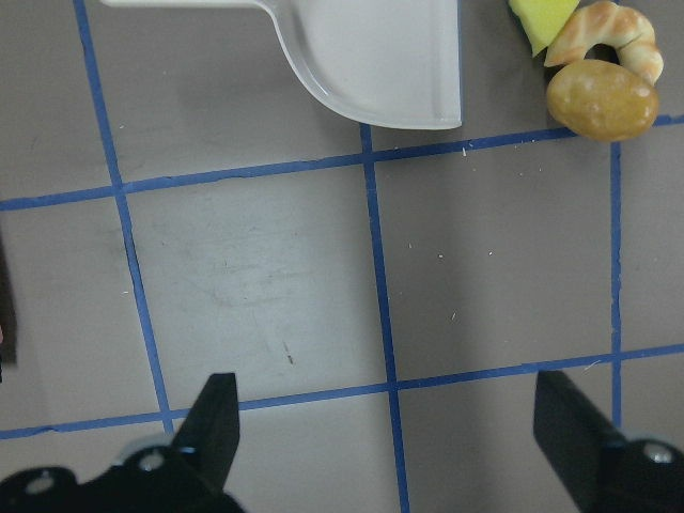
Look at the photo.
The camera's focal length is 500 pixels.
Which is the far one, the spot at pixel (392,429) or the spot at pixel (92,20)? Answer: spot at pixel (392,429)
Tell me which of the spot at pixel (578,26) and the spot at pixel (392,487) is more distant from the lens. Answer: spot at pixel (392,487)
Depth of the spot at pixel (455,156) from the viewer (cm)? Just the number. Answer: 47.8
